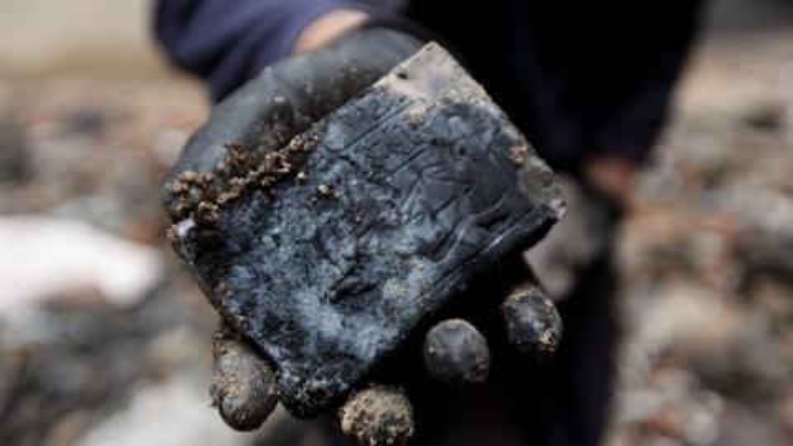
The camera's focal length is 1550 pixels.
**Question:** please estimate depth for the dark stone tablet at [364, 225]
[m]
**Answer:** roughly 0.495 metres

